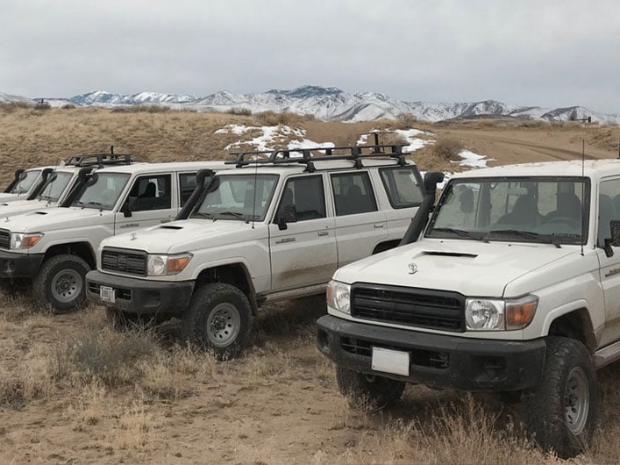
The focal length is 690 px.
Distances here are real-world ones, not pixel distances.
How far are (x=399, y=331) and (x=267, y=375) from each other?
2.37m

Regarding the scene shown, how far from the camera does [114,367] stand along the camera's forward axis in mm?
6441

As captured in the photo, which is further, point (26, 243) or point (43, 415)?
point (26, 243)

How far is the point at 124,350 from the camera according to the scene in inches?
265

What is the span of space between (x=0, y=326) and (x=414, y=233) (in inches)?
220

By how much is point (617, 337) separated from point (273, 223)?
3.64 metres

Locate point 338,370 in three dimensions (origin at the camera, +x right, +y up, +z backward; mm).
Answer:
(224, -1104, -5517)

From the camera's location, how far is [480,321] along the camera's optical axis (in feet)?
14.4

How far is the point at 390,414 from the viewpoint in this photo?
5606 mm

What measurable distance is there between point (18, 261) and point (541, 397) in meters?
7.08

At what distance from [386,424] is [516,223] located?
1.89 metres

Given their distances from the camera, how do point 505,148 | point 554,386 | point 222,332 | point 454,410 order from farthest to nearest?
point 505,148 > point 222,332 > point 454,410 > point 554,386

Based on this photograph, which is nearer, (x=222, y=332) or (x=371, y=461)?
(x=371, y=461)

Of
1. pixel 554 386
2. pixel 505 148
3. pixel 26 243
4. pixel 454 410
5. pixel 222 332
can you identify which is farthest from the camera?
pixel 505 148

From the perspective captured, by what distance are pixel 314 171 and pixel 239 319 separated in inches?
76.4

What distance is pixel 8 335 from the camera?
27.2 ft

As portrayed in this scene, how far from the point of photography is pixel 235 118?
115ft

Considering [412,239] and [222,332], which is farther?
[222,332]

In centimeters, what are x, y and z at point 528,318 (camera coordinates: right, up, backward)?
(137, -54, -433)

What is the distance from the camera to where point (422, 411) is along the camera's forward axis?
5.69 m

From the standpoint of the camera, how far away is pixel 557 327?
4.79 metres

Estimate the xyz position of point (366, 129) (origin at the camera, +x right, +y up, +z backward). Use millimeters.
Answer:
(2950, 5417, -36303)

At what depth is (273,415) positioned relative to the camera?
5.68m
